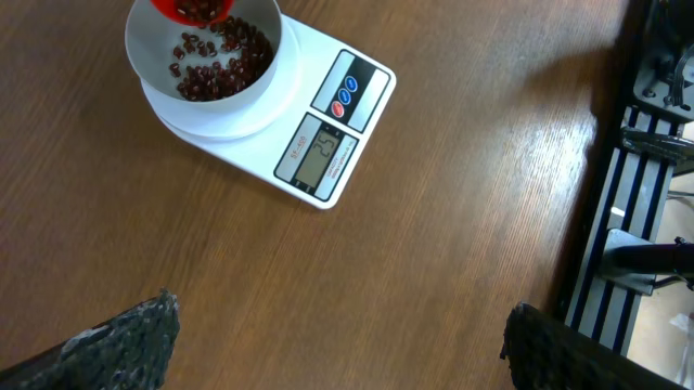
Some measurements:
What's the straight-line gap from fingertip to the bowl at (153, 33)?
approximately 305 millimeters

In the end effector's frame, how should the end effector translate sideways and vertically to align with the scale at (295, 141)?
47 millimeters left, 25 millimeters down

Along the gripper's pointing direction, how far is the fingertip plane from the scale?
approximately 241 millimeters

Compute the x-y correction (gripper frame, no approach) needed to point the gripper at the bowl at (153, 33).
162 millimeters left, 66 millimeters up

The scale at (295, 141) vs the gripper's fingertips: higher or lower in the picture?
higher

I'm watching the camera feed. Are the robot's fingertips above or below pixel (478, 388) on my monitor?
above

